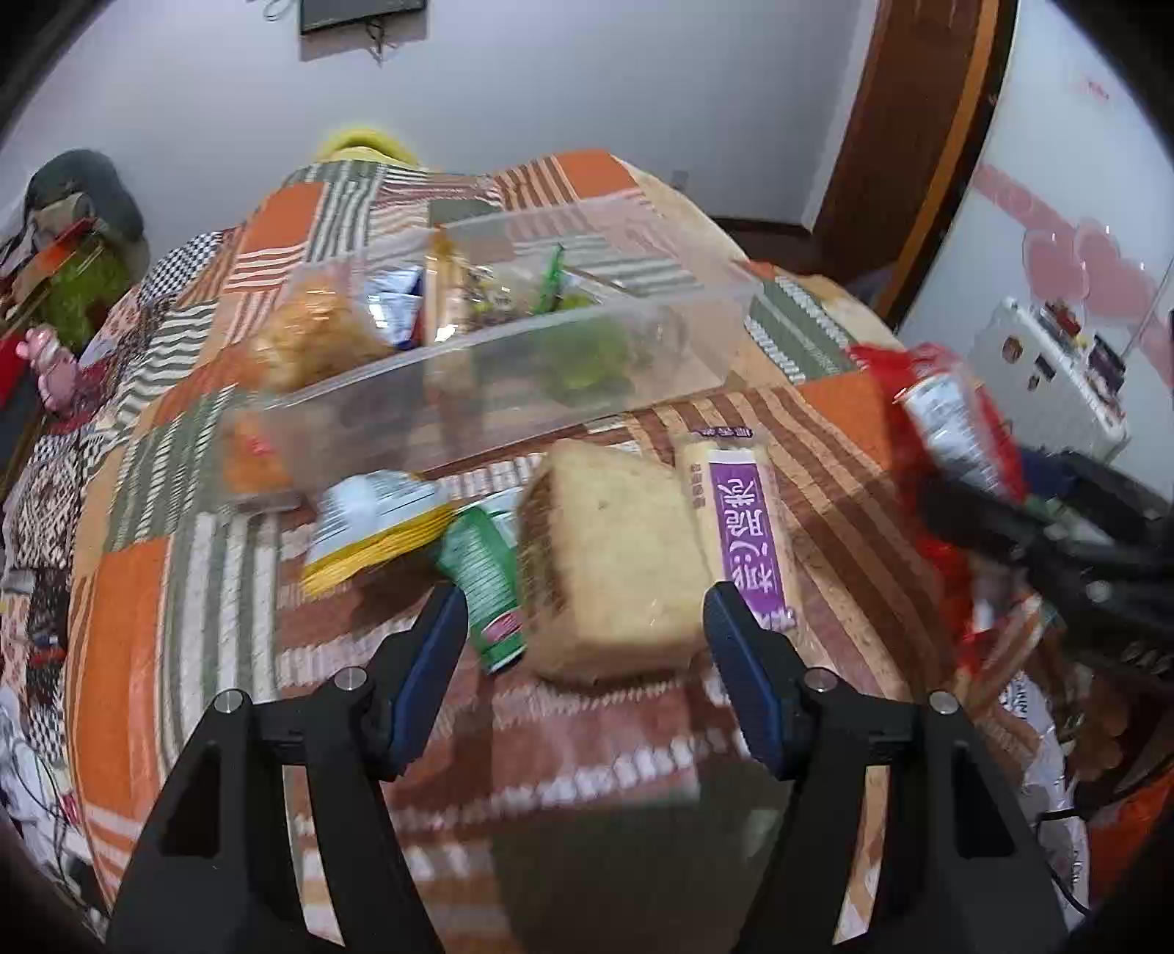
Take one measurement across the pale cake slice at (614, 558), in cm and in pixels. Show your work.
Real span ≈ 6.5 cm
Edge pixels: (518, 568), (705, 550)
Span in the image = √((705 - 518)² + (568 - 550)²) = 188 px
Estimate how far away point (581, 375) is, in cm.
21.7
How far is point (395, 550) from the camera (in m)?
0.149
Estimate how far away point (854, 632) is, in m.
0.151
